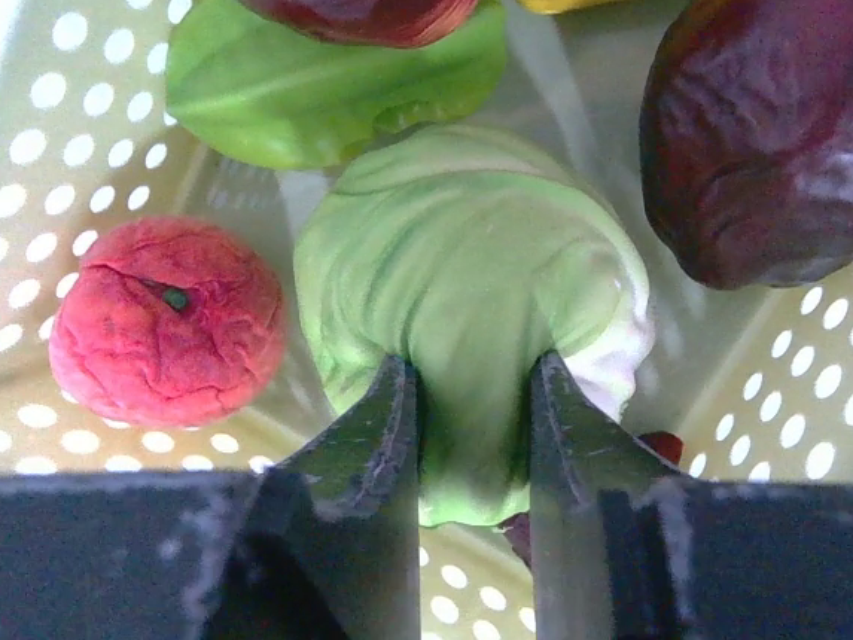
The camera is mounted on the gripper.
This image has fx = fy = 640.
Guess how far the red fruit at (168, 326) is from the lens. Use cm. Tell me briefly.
Roughly 16.9 cm.
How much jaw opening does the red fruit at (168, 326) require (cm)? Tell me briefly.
Close to 5.7 cm.
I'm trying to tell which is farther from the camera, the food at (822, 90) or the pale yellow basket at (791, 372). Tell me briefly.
That's the pale yellow basket.
